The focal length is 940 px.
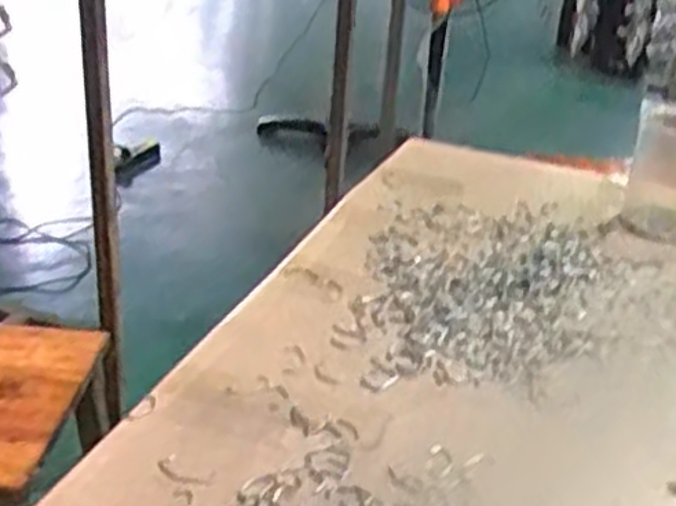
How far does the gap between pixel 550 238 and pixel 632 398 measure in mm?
309

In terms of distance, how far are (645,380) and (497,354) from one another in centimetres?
13.1

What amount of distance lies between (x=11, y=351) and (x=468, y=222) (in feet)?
1.81

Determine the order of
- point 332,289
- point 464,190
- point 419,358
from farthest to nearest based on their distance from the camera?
point 464,190, point 332,289, point 419,358

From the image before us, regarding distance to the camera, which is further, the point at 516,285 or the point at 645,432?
the point at 516,285

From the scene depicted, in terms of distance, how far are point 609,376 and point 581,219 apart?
0.34 meters

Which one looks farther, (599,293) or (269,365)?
(599,293)

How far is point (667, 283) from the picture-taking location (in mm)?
992

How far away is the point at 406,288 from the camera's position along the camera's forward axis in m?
0.95

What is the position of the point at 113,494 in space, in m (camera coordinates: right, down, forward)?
(-0.156, 0.168, 0.654)

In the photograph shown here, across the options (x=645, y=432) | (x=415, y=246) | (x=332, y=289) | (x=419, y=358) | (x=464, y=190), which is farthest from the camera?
(x=464, y=190)

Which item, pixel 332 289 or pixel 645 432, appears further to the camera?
pixel 332 289

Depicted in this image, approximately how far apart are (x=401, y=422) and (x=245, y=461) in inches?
5.23

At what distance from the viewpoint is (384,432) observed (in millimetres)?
738

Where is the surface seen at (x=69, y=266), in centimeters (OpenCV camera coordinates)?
(-75.1, 3.7, 263.9)

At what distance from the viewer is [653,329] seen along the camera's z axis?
906 mm

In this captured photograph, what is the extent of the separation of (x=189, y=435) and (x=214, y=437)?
1.9cm

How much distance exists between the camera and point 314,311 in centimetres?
89.5

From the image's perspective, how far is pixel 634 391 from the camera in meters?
0.81

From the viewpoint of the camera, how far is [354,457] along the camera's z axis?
2.301 ft

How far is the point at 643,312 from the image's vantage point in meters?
0.93

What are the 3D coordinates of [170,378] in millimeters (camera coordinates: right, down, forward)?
(-140, 105, 785)

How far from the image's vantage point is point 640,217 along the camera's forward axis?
3.664 ft
